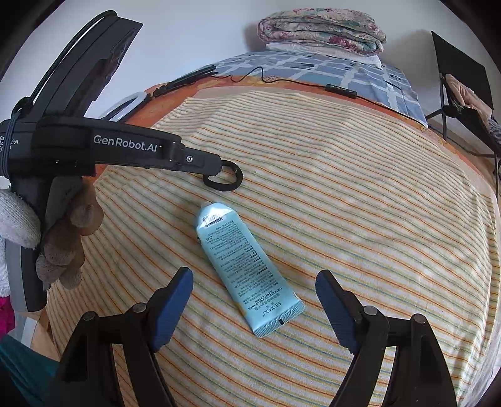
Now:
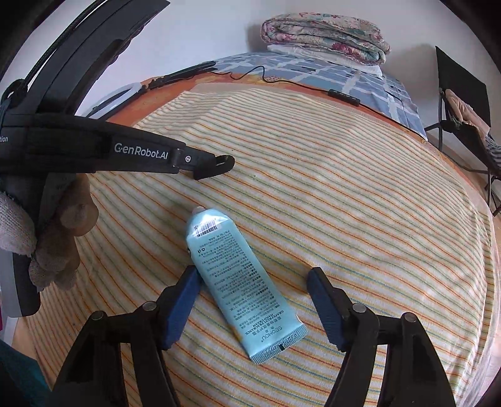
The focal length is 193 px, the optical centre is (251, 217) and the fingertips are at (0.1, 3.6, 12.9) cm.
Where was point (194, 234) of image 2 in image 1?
[202, 225]
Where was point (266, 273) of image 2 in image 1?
[266, 255]
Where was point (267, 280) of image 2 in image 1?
[267, 261]
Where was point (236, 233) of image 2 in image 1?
[239, 222]
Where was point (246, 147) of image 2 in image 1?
[247, 147]
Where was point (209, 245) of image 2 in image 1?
[215, 233]
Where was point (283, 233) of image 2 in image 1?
[281, 220]
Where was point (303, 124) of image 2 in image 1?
[300, 121]
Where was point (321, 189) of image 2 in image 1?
[316, 180]
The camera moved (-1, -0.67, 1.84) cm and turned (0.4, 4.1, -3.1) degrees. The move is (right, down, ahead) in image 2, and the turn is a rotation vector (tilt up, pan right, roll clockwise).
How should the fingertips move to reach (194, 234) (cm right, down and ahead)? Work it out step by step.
Match in image 1: (202, 225)
Lens distortion: small
With the camera's turn undone = (202, 225) rotated by (-0.4, -4.1, 3.1) degrees = (187, 223)
Shift in y = 223 - 234 = -11 px
Pixels from centre = 223 - 217 = 6 px
Depth = (focal length · move down - pixels from centre · move ahead) / shift = (193 · (-0.67) - 6 · 1.84) / (-11) = (-129.31 - 11.04) / (-11) = -140.35 / (-11) = 12.8 cm
Right of the camera ≈ -3.9 cm
Down from the camera ≈ 1.2 cm
Offset = (right, down, depth) - fingertips = (-3.9, 1.2, 12.8) - (0.1, 3.6, 12.9) = (-4.0, -2.4, -0.1) cm
Between the fingers? no
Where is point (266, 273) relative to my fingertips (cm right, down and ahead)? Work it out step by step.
Match in image 1: (266, 255)
Lens distortion: small
With the camera's turn undone = (266, 255) rotated by (-0.4, -4.1, 3.1) degrees = (250, 257)
Shift in x = 250 - 266 = -16 px
Pixels from centre = 250 - 251 = -1 px
Depth = (focal length · move right - pixels from centre · move ahead) / shift = (193 · (-1) - (-1) · 1.84) / (-16) = (-193 - (-1.84)) / (-16) = -191.16 / (-16) = 11.9 cm
Right of the camera = (x - centre x) · depth / focal length = (266 - 251) · 11.9 / 193 = 0.9 cm
Down from the camera = (y - centre y) · depth / focal length = (273 - 217) · 11.9 / 193 = 3.5 cm
Offset = (right, down, depth) - fingertips = (0.9, 3.5, 11.9) - (0.1, 3.6, 12.9) = (0.8, -0.1, -1.0) cm
Between the fingers? yes
